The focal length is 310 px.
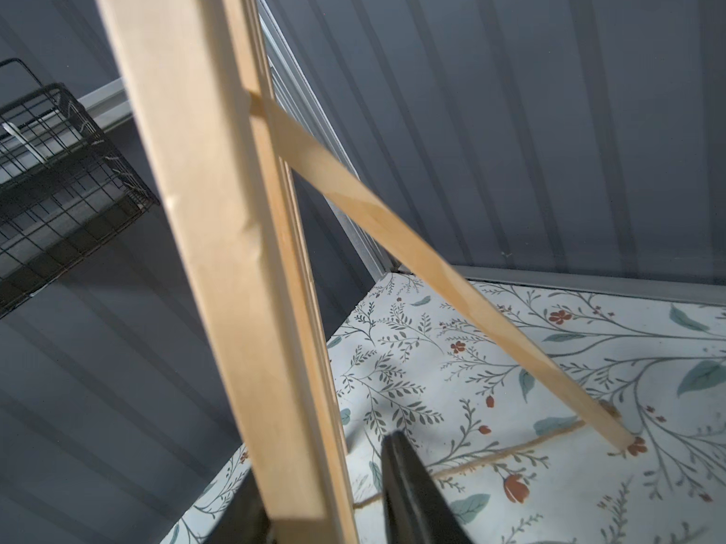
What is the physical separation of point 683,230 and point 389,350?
271 mm

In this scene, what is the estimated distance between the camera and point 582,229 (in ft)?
1.009

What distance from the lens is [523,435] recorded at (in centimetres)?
23.9

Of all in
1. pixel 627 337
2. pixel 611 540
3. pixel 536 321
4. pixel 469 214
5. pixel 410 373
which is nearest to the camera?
pixel 611 540

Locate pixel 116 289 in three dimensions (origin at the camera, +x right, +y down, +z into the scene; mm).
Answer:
(-280, 19, 336)

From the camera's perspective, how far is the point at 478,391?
28.2cm

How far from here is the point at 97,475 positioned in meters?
0.339

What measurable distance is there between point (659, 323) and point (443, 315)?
0.178 metres

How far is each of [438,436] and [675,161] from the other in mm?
255

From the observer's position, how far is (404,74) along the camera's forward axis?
1.043 ft

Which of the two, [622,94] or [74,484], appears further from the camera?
[74,484]

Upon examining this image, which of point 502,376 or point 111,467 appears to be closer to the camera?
point 502,376

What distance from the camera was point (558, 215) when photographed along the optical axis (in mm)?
313

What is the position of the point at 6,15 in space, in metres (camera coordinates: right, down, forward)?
(-0.337, -0.227, 0.269)

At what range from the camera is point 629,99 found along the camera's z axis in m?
0.228

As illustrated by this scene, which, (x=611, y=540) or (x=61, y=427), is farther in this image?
(x=61, y=427)

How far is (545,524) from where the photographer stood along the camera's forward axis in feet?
0.650

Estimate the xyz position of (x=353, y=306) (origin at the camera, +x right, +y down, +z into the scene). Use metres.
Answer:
(-0.019, 0.055, 0.537)

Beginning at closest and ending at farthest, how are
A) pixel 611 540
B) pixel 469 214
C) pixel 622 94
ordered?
pixel 611 540, pixel 622 94, pixel 469 214

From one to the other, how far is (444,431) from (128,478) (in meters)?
0.375

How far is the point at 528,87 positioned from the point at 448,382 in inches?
9.59

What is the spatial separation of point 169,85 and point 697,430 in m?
0.290

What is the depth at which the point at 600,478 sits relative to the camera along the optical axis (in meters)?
0.202
